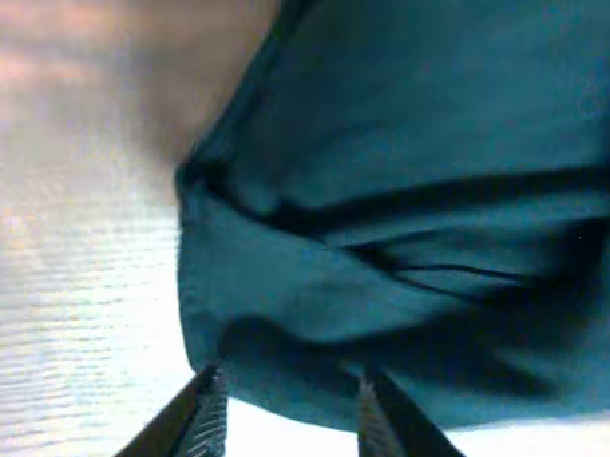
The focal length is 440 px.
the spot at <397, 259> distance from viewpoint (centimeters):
16.0
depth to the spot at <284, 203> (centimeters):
15.0
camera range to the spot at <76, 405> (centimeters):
16.2
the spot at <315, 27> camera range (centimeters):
13.6
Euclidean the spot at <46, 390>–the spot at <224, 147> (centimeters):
11.5
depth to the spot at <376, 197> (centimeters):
15.2
